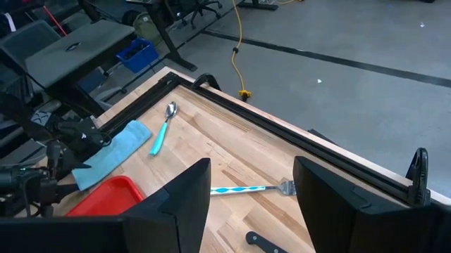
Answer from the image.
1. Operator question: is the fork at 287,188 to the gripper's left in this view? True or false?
False
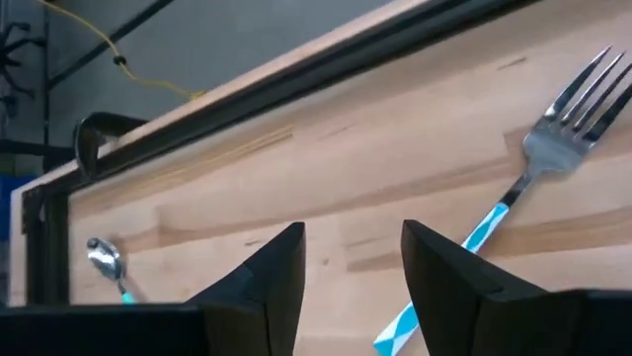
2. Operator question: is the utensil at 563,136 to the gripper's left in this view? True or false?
False
